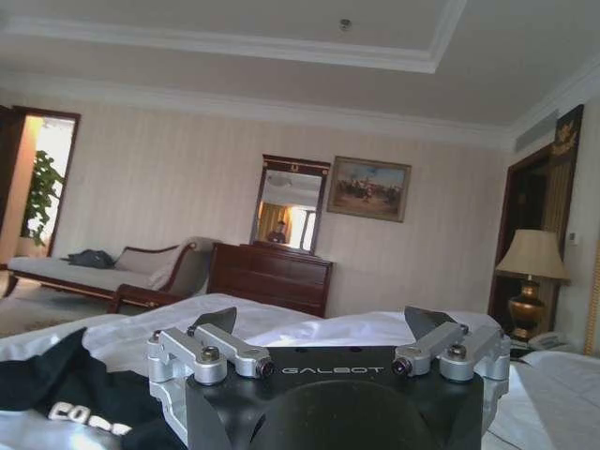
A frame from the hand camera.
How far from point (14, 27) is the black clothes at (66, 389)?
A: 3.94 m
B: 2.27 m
A
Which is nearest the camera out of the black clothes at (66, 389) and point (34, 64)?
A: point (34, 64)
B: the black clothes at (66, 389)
B
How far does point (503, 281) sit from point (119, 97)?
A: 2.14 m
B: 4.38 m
B
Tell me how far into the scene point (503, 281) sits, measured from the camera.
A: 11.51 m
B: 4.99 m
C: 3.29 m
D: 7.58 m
C
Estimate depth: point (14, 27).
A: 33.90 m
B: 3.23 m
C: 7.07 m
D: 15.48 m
B
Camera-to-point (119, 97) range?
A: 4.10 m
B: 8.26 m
A
